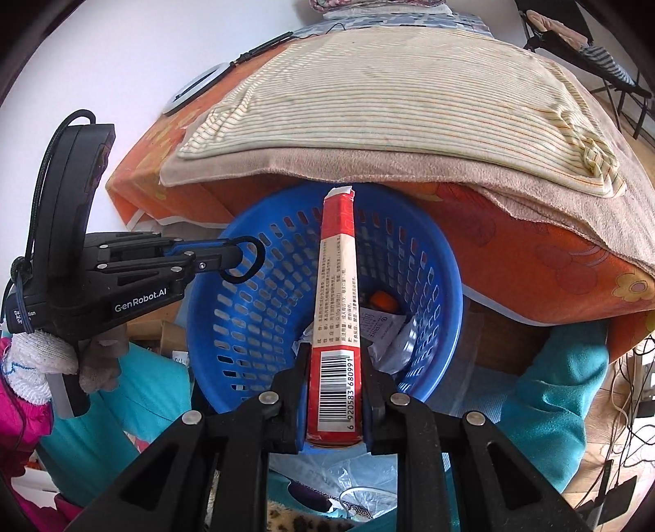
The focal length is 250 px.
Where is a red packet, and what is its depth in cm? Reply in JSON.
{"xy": [335, 370], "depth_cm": 9.0}
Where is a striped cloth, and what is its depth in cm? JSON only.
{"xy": [455, 93], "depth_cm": 17.2}
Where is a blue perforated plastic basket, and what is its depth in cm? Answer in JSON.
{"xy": [244, 329], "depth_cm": 30.0}
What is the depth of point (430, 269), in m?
0.21
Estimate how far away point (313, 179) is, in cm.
18.2
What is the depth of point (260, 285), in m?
0.33
